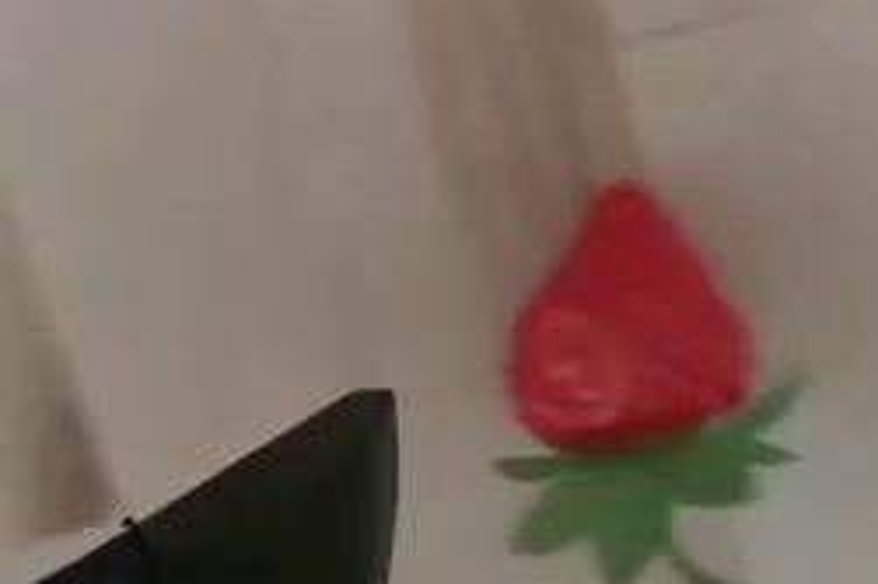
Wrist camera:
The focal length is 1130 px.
Input: How wide is the red strawberry from the gripper's point of view in mm? Just the number.
Output: 29
